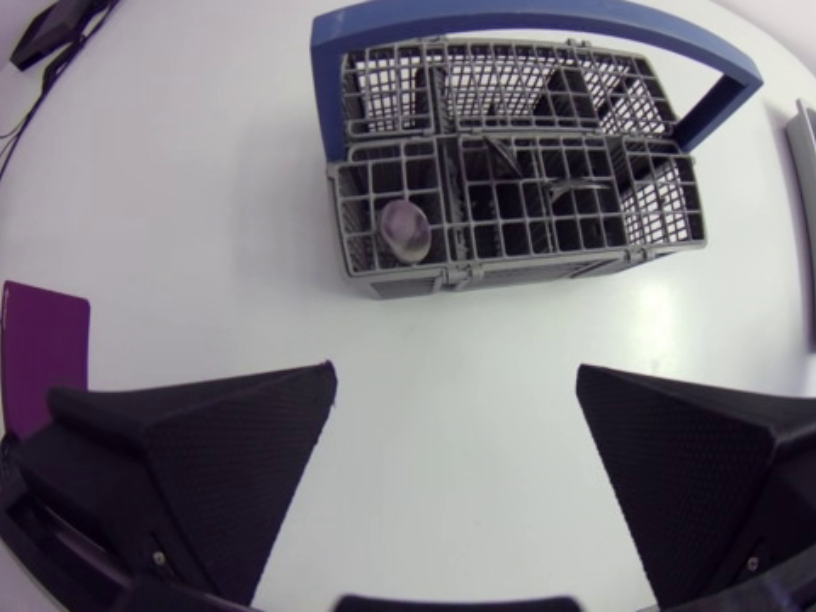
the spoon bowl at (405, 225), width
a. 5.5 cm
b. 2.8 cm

b

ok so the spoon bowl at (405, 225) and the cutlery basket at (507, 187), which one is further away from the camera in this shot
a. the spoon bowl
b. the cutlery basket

b

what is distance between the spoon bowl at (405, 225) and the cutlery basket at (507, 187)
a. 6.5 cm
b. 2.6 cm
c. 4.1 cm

a

